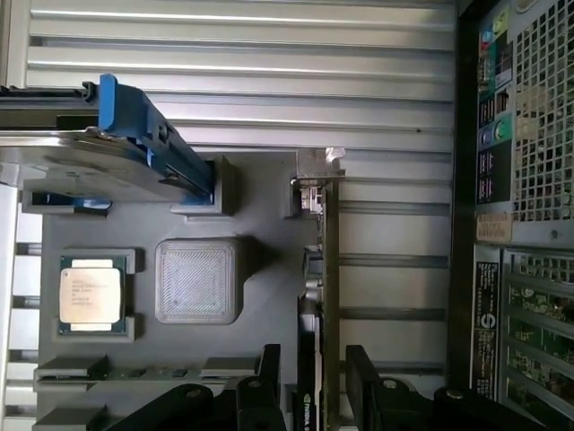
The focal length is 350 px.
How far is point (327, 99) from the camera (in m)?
0.269
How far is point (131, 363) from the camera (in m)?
0.251
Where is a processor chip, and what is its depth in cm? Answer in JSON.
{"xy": [92, 294], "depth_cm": 23.9}
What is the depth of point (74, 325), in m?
0.240
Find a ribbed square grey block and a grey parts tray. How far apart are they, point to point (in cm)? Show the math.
Ribbed square grey block: pixel (198, 281), depth ≈ 11.7 cm
Grey parts tray: pixel (261, 229), depth ≈ 26.0 cm
Gap across the image ≈ 1.7 cm
Depth gap = 26.0 − 11.7 = 14.3 cm
Straight-line distance = √(gap across the image² + depth gap²) = √(1.7² + 14.3²) = 14.4 cm
